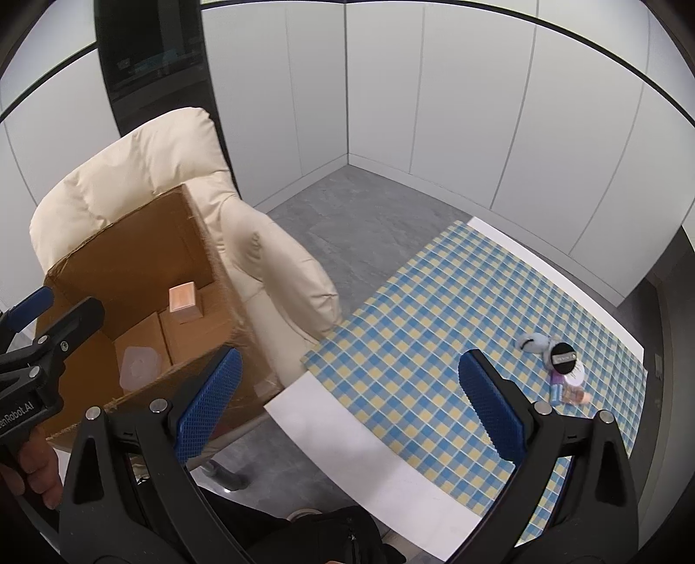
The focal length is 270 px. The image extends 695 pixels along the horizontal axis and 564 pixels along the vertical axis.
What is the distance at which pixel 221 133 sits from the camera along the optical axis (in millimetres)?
851

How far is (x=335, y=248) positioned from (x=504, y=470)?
990mm

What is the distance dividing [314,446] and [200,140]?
56.9 cm

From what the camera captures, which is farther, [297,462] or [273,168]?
[273,168]

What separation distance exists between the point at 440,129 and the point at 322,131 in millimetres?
604

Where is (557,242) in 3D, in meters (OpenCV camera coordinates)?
(0.988, -0.142, 0.973)

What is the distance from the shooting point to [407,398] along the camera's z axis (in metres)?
0.30

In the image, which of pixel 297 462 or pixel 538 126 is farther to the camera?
pixel 538 126

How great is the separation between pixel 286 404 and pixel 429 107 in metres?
1.25

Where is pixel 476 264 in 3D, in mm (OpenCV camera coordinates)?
(231, -15, 446)

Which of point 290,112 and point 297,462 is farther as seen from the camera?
point 290,112

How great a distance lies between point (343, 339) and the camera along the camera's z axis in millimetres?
360

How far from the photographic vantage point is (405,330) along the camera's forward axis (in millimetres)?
368

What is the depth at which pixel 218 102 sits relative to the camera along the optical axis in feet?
2.48

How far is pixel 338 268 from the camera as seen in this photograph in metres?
1.04

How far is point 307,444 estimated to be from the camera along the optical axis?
0.885 feet

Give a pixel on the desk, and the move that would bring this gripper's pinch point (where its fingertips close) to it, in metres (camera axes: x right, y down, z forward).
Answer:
(348, 443), offset (-0.001, 0.166, 0.143)

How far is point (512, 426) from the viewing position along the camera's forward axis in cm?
5.9
